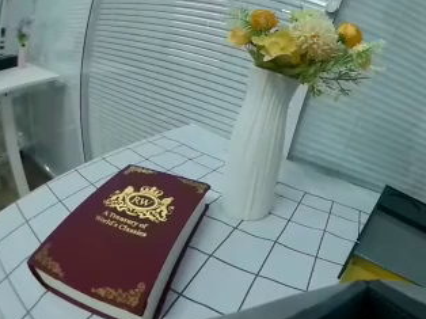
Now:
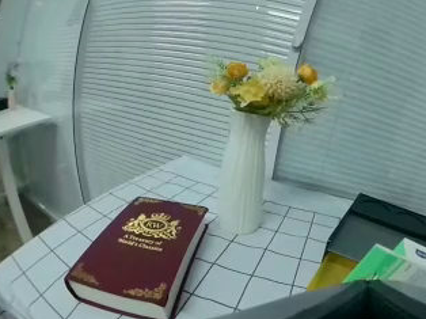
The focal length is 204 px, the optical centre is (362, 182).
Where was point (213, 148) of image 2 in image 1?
[225, 119]
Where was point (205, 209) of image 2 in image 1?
[207, 187]
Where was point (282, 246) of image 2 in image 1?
[295, 239]
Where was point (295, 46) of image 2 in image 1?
[330, 13]
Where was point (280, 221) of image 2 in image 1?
[293, 209]
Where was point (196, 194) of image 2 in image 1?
[198, 167]
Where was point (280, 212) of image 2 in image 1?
[294, 197]
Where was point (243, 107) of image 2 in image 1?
[267, 63]
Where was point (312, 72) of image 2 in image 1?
[356, 32]
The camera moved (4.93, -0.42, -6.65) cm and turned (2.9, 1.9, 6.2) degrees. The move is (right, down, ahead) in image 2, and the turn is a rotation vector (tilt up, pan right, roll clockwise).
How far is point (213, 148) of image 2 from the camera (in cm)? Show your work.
Match in image 1: (225, 119)
Lens distortion: too large to triangulate
Depth by eye ~ 61.0 cm
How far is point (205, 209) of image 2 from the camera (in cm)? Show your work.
Match in image 1: (207, 187)
Lens distortion: too large to triangulate
Depth by eye ~ 33.3 cm
